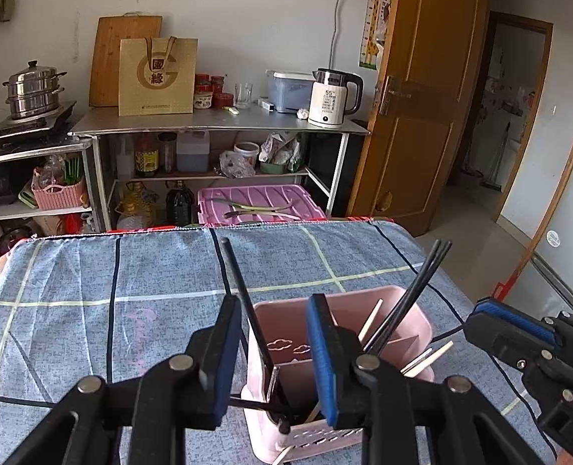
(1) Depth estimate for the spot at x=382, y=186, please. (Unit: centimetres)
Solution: 151.1
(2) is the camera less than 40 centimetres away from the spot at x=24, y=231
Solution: No
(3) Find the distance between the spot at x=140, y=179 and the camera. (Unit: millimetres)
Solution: 1303
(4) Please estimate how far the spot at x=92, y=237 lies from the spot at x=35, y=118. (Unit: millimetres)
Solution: 793
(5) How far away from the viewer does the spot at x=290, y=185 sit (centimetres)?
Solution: 158.3
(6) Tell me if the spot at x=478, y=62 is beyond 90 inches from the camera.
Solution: No
